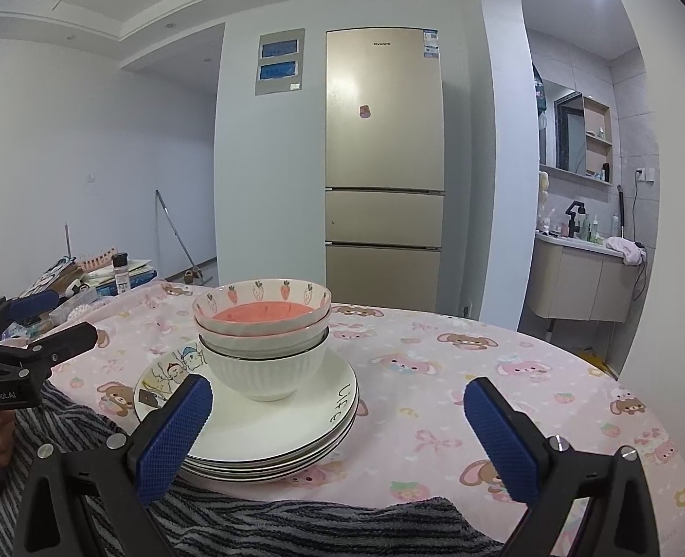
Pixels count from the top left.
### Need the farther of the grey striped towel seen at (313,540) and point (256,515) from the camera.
Point (256,515)

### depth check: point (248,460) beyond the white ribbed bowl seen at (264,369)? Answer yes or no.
No

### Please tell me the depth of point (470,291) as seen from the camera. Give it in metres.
Around 1.609 metres

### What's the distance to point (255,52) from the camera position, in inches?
Around 62.6 inches

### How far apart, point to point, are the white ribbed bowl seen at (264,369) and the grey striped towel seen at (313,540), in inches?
Around 5.1 inches

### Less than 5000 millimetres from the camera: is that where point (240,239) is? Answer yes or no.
Yes

